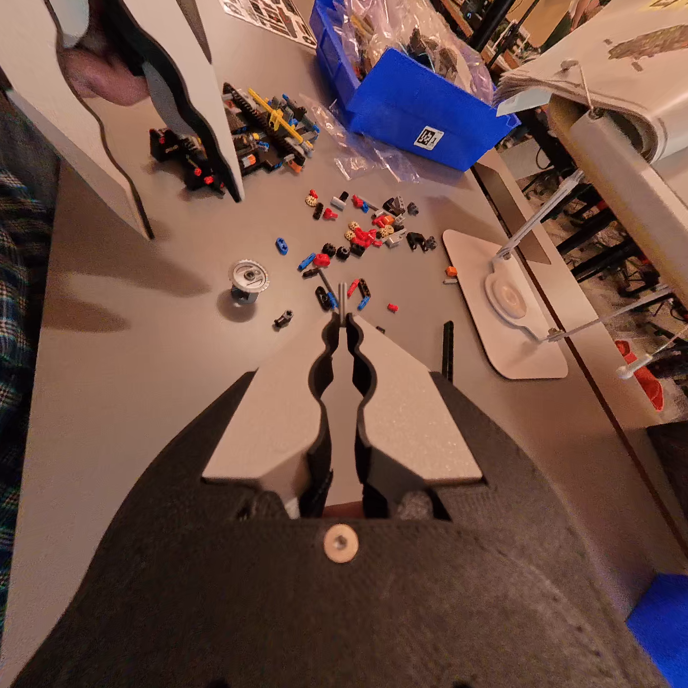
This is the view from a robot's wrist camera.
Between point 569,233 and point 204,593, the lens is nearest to point 204,593.
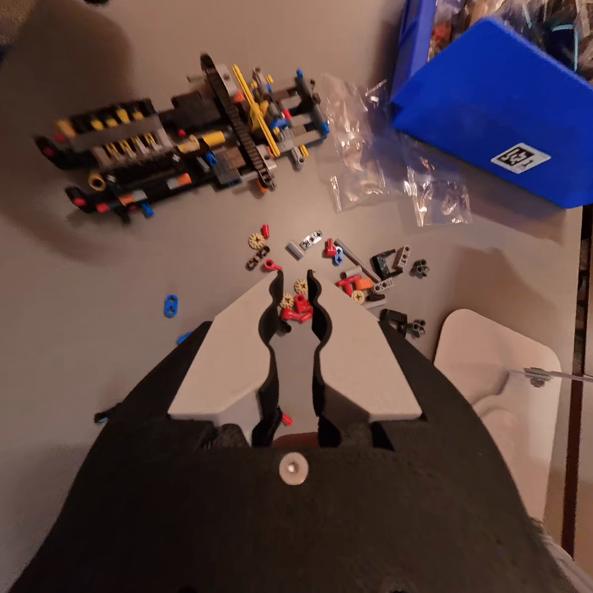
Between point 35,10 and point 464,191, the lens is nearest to point 35,10.
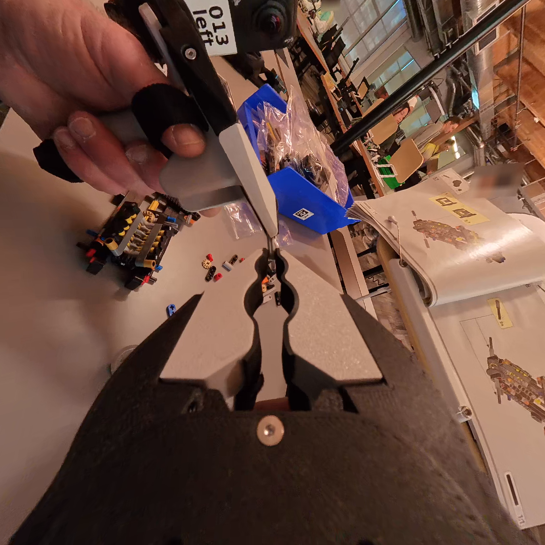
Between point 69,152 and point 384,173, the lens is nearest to point 69,152.
